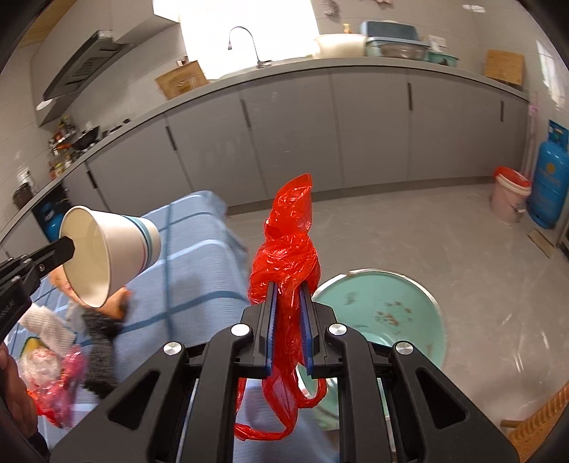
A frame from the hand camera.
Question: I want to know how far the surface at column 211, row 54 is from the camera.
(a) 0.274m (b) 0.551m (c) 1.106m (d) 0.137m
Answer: (c) 1.106m

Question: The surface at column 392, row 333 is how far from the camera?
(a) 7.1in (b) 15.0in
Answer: (b) 15.0in

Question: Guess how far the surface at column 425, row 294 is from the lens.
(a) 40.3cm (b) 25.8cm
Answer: (b) 25.8cm

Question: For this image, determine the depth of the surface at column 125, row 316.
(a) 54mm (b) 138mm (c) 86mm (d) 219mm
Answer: (d) 219mm

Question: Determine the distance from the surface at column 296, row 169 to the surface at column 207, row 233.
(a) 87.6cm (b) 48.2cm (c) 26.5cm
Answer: (a) 87.6cm

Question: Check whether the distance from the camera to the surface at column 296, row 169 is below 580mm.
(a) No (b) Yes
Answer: (a) No

